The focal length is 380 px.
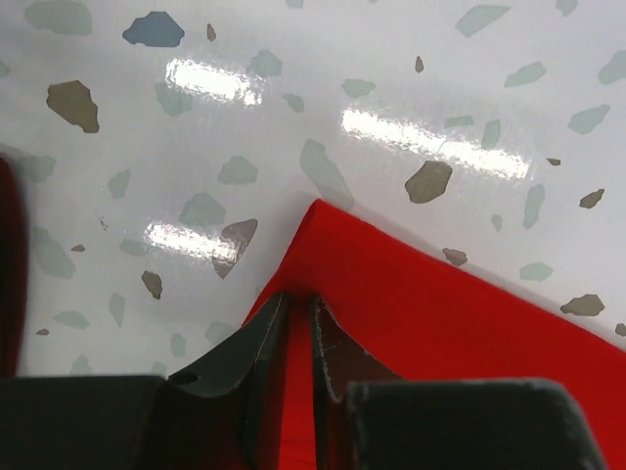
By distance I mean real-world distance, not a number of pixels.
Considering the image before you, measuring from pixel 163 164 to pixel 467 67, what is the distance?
0.115 metres

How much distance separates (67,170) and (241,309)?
8.3cm

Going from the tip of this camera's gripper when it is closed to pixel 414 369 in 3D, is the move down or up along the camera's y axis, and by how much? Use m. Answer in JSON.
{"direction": "down", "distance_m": 0.033}

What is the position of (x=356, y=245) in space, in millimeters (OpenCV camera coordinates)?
(14, 3, 143)

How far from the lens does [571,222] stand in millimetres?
153

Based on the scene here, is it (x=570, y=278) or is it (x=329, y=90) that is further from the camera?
(x=570, y=278)

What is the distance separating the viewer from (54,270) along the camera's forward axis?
0.490 ft

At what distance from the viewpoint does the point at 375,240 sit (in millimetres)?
143

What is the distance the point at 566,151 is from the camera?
0.144 meters

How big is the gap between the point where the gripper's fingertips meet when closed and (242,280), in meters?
0.025

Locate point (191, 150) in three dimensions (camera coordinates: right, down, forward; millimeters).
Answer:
(-47, -32, 139)

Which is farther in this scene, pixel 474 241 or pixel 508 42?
pixel 474 241

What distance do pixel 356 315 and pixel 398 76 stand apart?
0.301 feet

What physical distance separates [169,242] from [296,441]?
105 millimetres

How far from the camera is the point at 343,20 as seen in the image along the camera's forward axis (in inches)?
5.05

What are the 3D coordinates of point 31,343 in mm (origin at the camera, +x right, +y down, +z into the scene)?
(-121, 44, 158)

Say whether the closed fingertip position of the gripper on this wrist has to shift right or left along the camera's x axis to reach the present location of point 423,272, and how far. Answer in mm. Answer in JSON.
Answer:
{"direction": "right", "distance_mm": 48}

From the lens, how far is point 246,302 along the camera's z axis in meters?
0.157

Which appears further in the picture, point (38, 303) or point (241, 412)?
point (38, 303)

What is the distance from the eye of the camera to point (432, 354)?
163 millimetres

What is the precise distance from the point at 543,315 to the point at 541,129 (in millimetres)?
75

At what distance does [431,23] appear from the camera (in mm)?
130

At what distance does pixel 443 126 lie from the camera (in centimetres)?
14.0

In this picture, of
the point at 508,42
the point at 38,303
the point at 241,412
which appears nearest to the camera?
the point at 241,412

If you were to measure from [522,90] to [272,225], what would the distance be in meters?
0.105

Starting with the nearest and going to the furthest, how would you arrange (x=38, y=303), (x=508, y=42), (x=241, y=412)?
(x=241, y=412), (x=508, y=42), (x=38, y=303)

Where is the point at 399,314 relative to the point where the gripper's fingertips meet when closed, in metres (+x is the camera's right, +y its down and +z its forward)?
(0.041, 0.007, 0.006)
